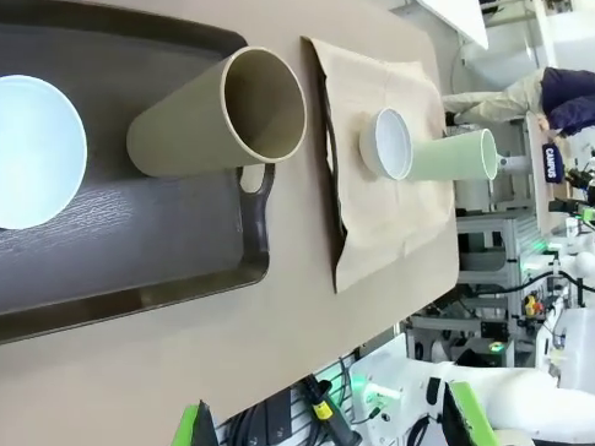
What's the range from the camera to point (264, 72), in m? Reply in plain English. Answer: In camera coordinates, point (264, 72) has a depth of 0.353 metres.
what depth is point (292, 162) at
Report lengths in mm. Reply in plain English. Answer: From the viewpoint of this photo, point (292, 162) is 631 millimetres away.
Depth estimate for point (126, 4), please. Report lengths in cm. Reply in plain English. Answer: The camera sees point (126, 4) at a depth of 41.6 centimetres.
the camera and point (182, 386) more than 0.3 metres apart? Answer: Yes.
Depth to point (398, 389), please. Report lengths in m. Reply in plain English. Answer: From where the picture was taken, point (398, 389) is about 0.891 metres away.
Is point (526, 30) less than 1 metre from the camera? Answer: No.
